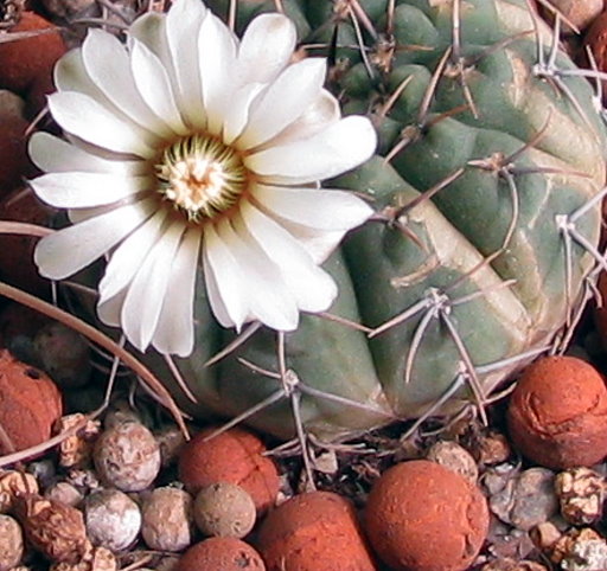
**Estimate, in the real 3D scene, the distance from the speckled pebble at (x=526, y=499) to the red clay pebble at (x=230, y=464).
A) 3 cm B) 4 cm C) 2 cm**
B

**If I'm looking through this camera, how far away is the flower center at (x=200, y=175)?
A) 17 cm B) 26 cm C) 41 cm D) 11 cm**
B

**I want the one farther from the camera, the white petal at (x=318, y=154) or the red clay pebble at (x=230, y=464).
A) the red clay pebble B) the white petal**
A

